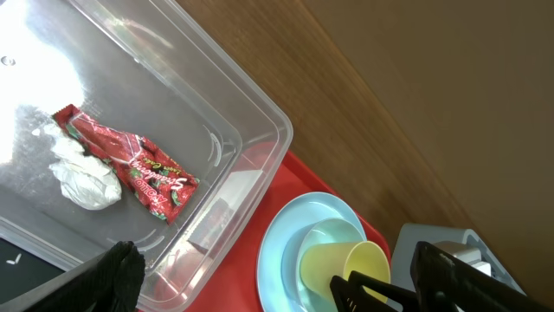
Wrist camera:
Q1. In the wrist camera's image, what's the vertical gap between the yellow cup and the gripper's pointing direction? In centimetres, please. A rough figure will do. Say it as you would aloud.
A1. down fifteen centimetres

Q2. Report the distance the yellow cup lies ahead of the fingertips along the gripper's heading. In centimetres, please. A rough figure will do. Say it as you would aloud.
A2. fourteen centimetres

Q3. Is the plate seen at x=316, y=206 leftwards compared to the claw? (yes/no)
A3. no

